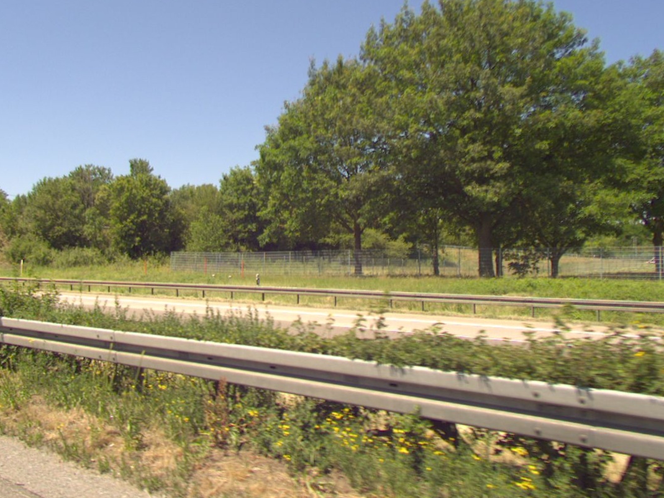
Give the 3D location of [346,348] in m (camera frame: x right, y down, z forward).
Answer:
(0.23, 1.80, 11.75)

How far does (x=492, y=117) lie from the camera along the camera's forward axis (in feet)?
113

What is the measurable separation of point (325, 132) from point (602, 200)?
17.0 meters

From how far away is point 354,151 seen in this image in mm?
38053

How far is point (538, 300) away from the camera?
83.7 feet

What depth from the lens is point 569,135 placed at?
37912 mm

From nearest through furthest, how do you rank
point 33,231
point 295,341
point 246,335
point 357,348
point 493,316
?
point 357,348, point 295,341, point 246,335, point 493,316, point 33,231

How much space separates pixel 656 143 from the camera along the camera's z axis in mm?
40946

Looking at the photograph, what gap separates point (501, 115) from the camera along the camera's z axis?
114ft

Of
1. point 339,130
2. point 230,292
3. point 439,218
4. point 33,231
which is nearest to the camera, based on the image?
point 230,292

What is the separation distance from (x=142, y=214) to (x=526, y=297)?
59.1 m

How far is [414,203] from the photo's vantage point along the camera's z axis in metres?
44.8

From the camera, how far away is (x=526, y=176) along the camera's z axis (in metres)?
35.1

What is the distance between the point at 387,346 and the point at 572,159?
33.8 meters

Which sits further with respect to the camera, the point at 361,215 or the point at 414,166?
the point at 361,215

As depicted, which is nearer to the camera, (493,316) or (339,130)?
(493,316)

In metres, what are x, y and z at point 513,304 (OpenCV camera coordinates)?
(6.05, 1.83, 22.11)

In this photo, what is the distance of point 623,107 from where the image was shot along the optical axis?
127 feet

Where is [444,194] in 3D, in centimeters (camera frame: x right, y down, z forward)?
(718, -346, 4191)

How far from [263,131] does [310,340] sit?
35.9 metres

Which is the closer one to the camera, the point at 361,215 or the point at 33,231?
the point at 361,215

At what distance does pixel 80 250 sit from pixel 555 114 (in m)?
57.3

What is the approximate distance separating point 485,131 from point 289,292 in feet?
48.8
